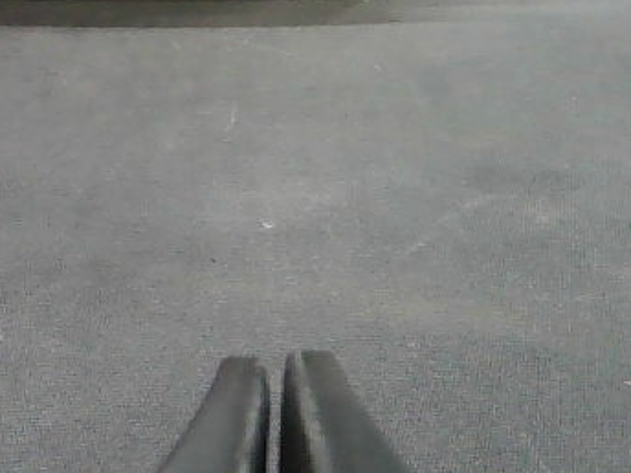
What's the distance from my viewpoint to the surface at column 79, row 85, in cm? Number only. 73.5
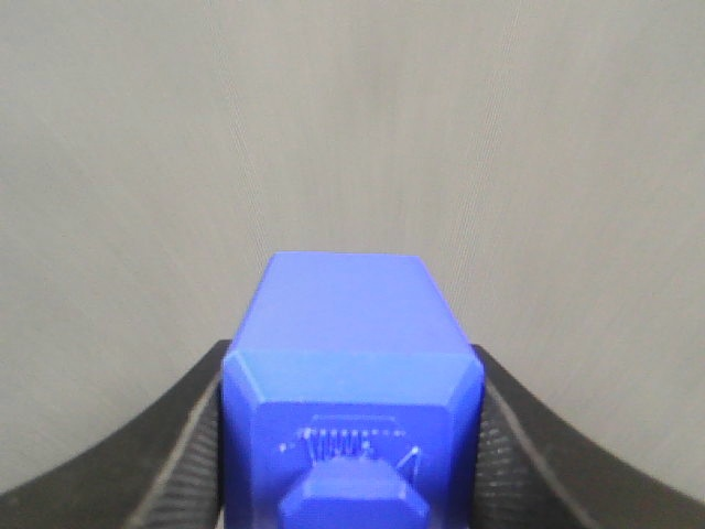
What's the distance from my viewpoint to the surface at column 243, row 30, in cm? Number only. 39.1
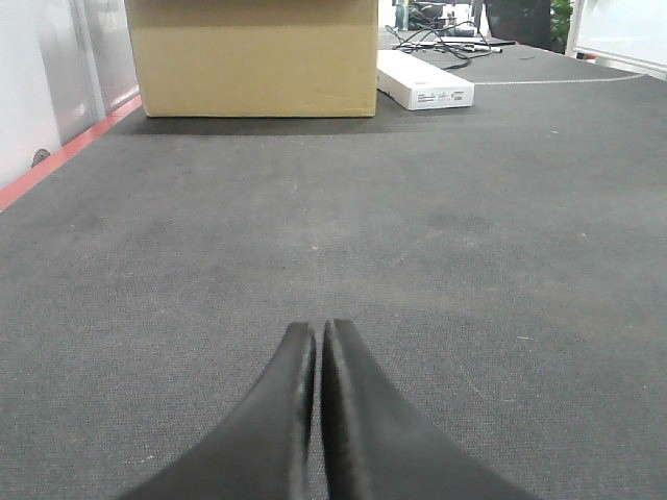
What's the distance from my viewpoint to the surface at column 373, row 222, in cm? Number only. 56.7
